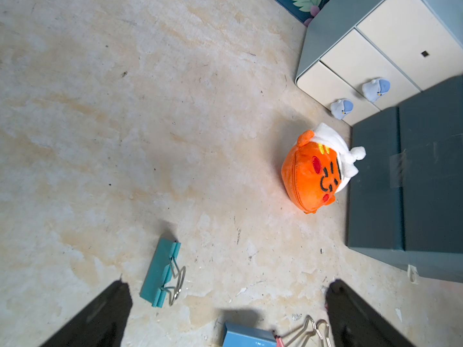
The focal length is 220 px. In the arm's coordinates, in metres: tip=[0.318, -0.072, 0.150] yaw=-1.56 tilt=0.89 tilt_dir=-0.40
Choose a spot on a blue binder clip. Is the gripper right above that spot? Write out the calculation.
Blue binder clip: at (163, 269)
Going straight down, the gripper lands at: (175, 267)
Error right in the picture ≈ -0.009 m
Error up in the picture ≈ -0.002 m
Picture right, in the arm's axes = (cos(yaw), sin(yaw)) = (cos(-1.56), sin(-1.56)) = (0.011, -1.000)
Picture up, in the arm's axes = (-sin(yaw), cos(yaw)) = (1.000, 0.011)
Move = error right × picture right + error up × picture up = -0.009 × (0.011, -1.000) + (-0.002) × (1.000, 0.011) = (-0.002, 0.009) m
Target = tip + move = (0.318, -0.072) + (-0.002, 0.009) = (0.316, -0.063) m
Distance to move = √((-0.002)² + 0.009²) = 0.009 m
Lined up (within 0.02 m)? 0.009 < 0.02, so yes
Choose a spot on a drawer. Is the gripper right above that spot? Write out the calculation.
Drawer: at (357, 62)
Going straight down, the gripper lands at: (175, 267)
Error right in the picture ≈ 0.211 m
Error up in the picture ≈ 0.239 m
Picture right, in the arm's axes = (cos(yaw), sin(yaw)) = (cos(-1.56), sin(-1.56)) = (0.011, -1.000)
Picture up, in the arm's axes = (-sin(yaw), cos(yaw)) = (1.000, 0.011)
Move = error right × picture right + error up × picture up = 0.211 × (0.011, -1.000) + 0.239 × (1.000, 0.011) = (0.241, -0.208) m
Target = tip + move = (0.318, -0.072) + (0.241, -0.208) = (0.559, -0.280) m
Distance to move = √(0.241² + (-0.208)²) = 0.318 m
Lined up (within 0.02 m)? 0.318 ≥ 0.02, so no
